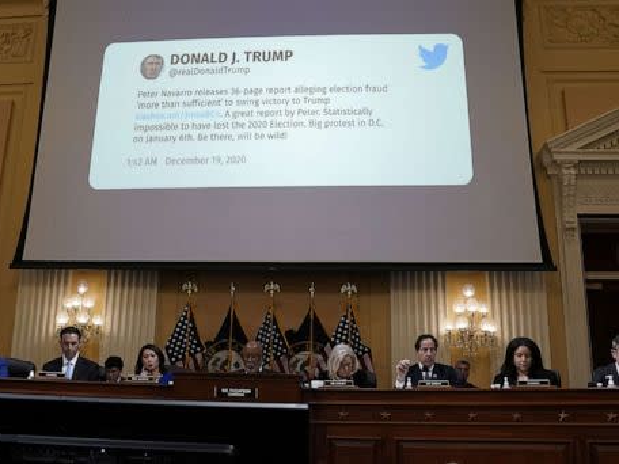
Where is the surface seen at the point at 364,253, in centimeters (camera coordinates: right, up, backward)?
(51, -19, -698)

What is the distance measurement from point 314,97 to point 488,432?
3.93m

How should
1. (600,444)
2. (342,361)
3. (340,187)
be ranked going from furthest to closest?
1. (340,187)
2. (342,361)
3. (600,444)

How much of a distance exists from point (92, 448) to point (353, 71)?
4.98 m

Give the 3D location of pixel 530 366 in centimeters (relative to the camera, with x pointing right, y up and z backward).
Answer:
(153, -94, -528)

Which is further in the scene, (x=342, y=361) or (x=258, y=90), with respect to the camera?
(x=258, y=90)

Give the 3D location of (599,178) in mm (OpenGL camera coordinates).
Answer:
(2895, 536, -7659)

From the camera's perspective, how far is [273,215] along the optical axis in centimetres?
712

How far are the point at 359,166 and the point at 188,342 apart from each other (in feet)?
7.74

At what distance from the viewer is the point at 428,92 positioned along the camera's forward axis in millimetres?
7350

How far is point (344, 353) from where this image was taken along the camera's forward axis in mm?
5229

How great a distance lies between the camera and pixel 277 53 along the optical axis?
7556 mm

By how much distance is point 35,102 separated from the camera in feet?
27.1

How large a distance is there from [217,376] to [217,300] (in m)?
3.15

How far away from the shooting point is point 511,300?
7.33m

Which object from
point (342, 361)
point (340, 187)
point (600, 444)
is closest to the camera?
point (600, 444)

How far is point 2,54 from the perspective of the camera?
855 centimetres

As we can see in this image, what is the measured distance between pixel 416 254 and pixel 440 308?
689mm

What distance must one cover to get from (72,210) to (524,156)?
4.41 meters

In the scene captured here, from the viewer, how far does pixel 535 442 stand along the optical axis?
175 inches

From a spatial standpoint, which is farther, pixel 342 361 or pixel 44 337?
pixel 44 337

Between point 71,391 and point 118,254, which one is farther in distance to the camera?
point 118,254

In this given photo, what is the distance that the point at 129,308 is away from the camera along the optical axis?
292 inches
